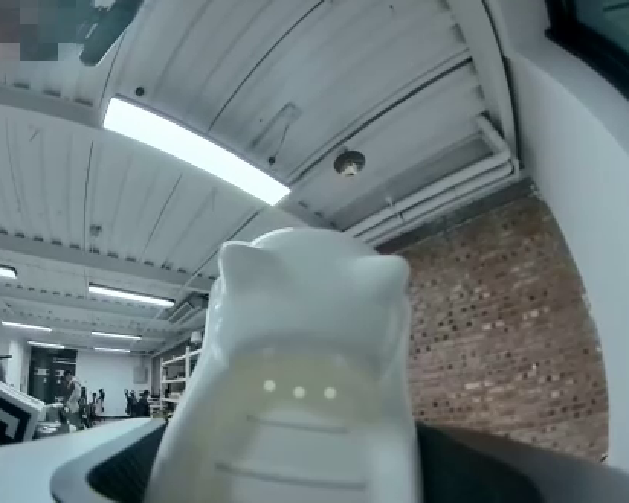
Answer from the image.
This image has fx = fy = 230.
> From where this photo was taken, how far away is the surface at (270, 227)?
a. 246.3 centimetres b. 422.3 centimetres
a.
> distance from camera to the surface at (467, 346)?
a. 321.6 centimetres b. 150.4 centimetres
b.
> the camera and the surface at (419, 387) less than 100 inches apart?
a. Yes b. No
a.
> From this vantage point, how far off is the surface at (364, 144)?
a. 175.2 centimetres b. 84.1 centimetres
a.
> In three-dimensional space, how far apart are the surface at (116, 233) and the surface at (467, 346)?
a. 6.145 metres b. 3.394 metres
b.
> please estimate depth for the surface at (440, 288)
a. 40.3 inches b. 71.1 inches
b.
